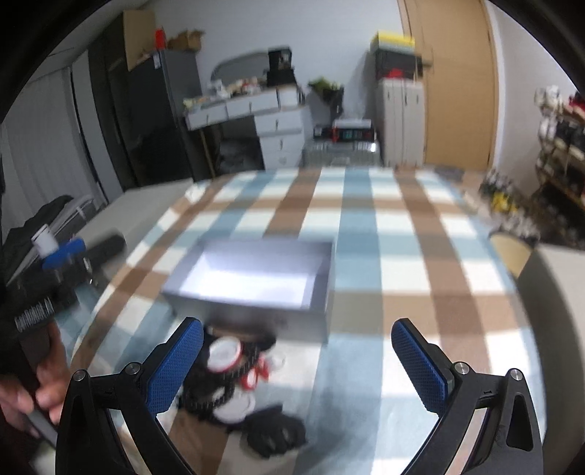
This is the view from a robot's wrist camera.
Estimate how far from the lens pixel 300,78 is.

Measured from the camera, pixel 300,78 is 145.6 cm away.

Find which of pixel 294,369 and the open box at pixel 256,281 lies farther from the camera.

Ranking pixel 294,369 and the open box at pixel 256,281 by depth, the farther comes out as the open box at pixel 256,281.

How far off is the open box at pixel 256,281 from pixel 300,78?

Measured point to point, pixel 300,78 and the open box at pixel 256,281 are 190.1 cm apart.

